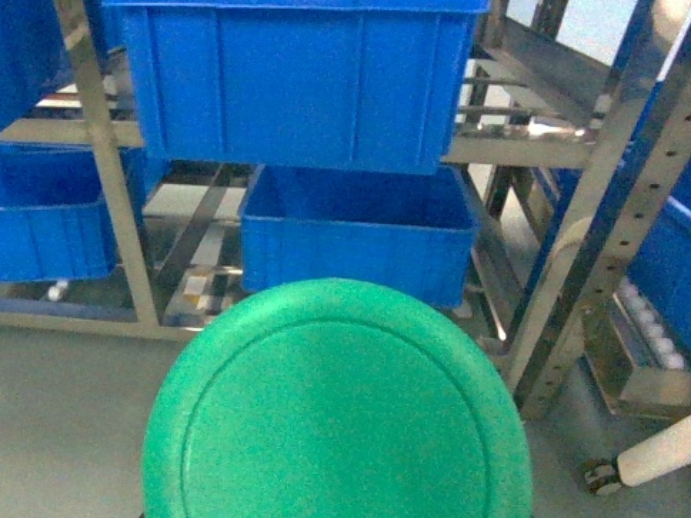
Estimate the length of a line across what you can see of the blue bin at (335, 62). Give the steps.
Physical size ≈ 33.3 cm
Edge pixels: (129, 53), (464, 68)
Apparent size = √((464 - 129)² + (68 - 53)²) = 335 px
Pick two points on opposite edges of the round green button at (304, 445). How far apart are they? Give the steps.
Physical size ≈ 4.5 cm
Edge pixels: (146, 445), (526, 445)
Apparent size = 526 - 146 = 380 px
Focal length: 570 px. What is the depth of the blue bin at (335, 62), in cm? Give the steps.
Depth = focal length · physical size / apparent size = 570 · 33.3 / 335 = 56.7 cm
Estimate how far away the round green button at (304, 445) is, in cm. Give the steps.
Depth = focal length · physical size / apparent size = 570 · 4.5 / 380 = 6.8 cm
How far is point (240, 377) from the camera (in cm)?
6.7
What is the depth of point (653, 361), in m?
0.859
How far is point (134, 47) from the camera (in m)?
0.574
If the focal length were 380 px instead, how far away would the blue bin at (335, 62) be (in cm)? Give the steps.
Depth = focal length · physical size / apparent size = 380 · 33.3 / 335 = 37.8 cm
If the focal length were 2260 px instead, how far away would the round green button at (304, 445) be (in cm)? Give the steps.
Depth = focal length · physical size / apparent size = 2260 · 4.5 / 380 = 26.8 cm
